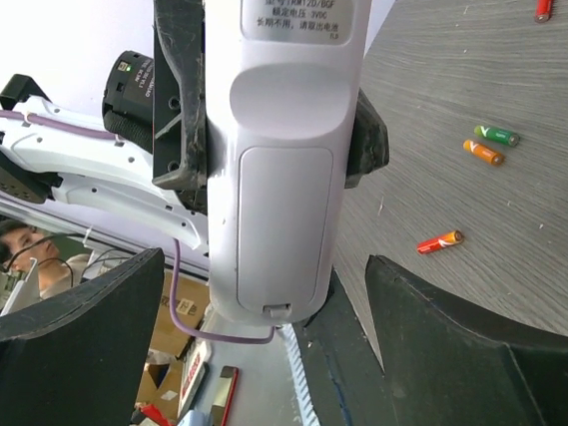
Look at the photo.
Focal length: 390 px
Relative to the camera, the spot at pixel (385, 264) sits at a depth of 128 millimeters.
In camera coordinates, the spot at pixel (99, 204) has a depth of 445 millimeters.
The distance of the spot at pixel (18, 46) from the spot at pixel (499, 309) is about 809 millimeters.
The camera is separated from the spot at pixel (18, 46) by 661 millimeters.
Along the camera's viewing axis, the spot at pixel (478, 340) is 71 millimeters out.
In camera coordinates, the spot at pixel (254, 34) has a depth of 97 millimeters.
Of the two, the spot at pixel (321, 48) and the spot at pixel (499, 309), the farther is the spot at pixel (499, 309).
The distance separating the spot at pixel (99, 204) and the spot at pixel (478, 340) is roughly 451 millimeters.
